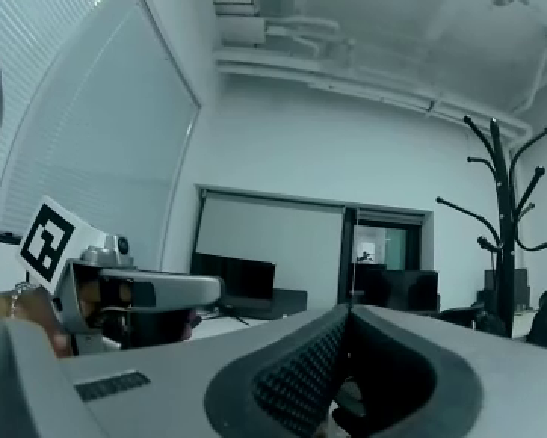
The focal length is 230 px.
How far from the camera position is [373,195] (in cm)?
199.8

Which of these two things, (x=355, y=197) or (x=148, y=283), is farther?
(x=355, y=197)

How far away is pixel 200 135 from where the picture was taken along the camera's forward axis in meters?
2.088

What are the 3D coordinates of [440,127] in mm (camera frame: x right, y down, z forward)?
(1857, -1041, 1990)

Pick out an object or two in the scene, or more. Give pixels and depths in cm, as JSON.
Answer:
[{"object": "coat stand", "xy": [506, 213], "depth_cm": 40.4}]

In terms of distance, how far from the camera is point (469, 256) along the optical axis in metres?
1.807

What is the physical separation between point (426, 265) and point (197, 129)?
2.564m

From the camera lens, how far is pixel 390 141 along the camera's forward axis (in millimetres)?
2034

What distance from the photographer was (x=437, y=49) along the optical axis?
167.0cm

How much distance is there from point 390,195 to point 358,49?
5.609 ft

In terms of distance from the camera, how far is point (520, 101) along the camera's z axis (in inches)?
56.43

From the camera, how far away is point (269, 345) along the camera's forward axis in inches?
3.11

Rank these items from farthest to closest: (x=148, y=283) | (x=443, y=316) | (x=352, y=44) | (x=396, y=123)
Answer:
(x=396, y=123) → (x=352, y=44) → (x=443, y=316) → (x=148, y=283)

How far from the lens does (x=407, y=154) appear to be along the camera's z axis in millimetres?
2001

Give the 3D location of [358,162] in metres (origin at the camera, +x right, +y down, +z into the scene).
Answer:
(0.807, -0.547, 2.048)

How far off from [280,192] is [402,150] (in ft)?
4.374

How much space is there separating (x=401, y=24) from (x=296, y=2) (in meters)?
1.120
